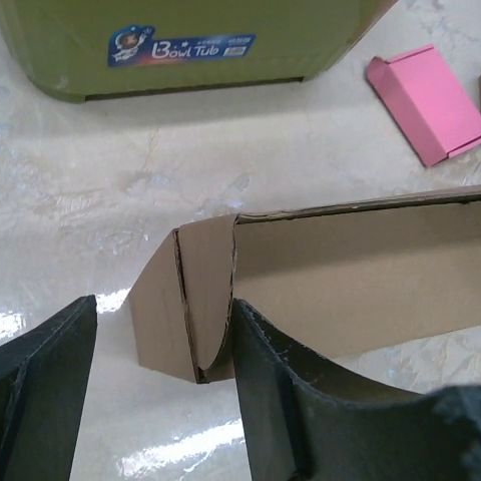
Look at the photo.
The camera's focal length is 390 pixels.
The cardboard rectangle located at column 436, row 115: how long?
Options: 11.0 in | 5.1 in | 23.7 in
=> 5.1 in
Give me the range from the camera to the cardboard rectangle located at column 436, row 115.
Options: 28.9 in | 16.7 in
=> 16.7 in
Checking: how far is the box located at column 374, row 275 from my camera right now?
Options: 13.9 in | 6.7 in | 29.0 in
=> 6.7 in
